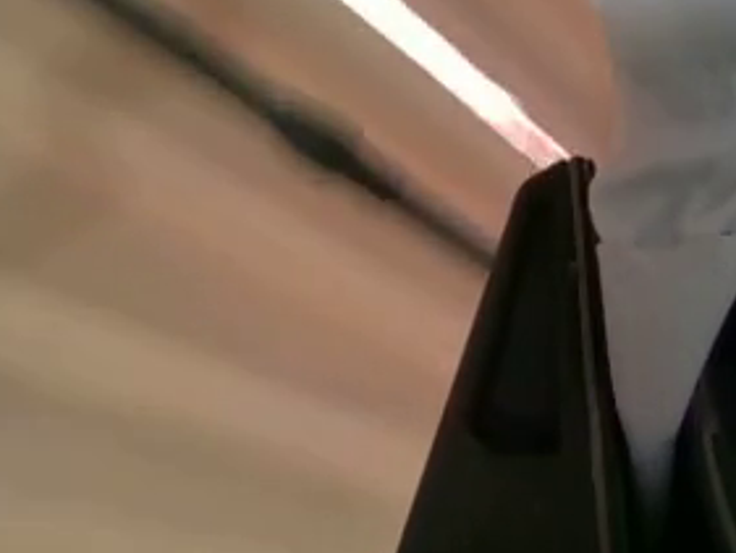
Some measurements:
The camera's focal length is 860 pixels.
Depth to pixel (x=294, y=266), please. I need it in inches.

Approximately 36 in.

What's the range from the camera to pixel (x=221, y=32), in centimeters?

Approximately 76 cm.

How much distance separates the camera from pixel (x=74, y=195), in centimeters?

Approximately 80 cm.

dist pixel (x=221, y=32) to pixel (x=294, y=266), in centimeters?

Approximately 26 cm.

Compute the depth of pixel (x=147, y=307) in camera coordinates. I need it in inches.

Approximately 35 in.

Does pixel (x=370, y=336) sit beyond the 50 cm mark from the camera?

Yes.

